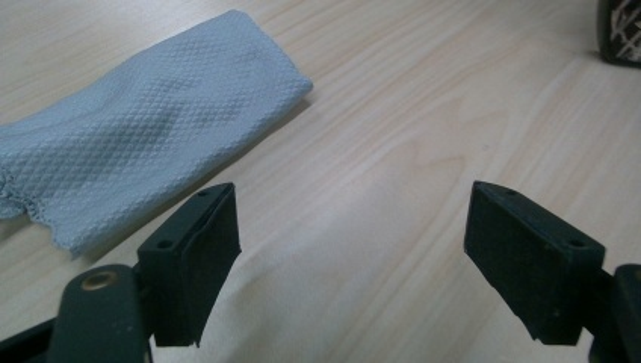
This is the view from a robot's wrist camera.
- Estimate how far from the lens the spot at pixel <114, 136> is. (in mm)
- 135 millimeters
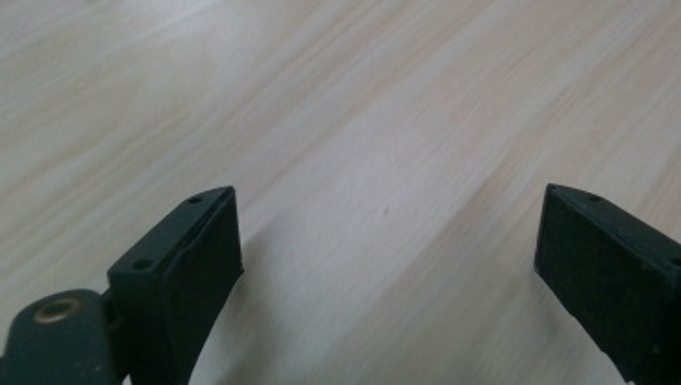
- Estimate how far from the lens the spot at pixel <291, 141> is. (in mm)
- 128 millimeters
